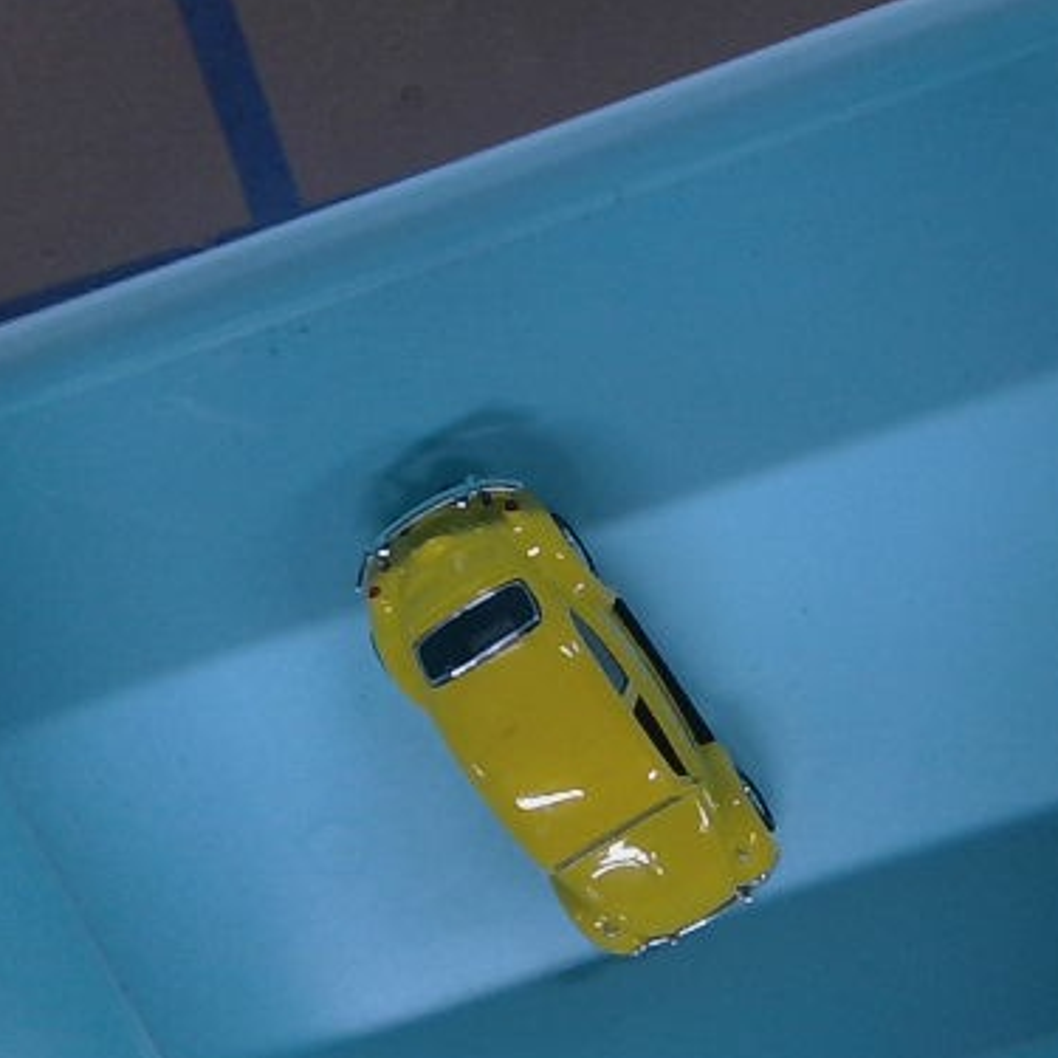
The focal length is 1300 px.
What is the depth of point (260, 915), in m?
0.295
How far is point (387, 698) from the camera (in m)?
0.280
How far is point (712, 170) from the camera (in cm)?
25.0
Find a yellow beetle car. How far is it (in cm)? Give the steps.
Position in the image: (565, 718)
Endpoints: (414, 511), (712, 919)
Apparent size = sqrt((712 - 414)^2 + (919 - 511)^2) = 505 px
Actual size ≈ 9.9 cm
Depth = focal length * actual size / apparent size = 1300 * 9.9 / 505 = 25.5 cm
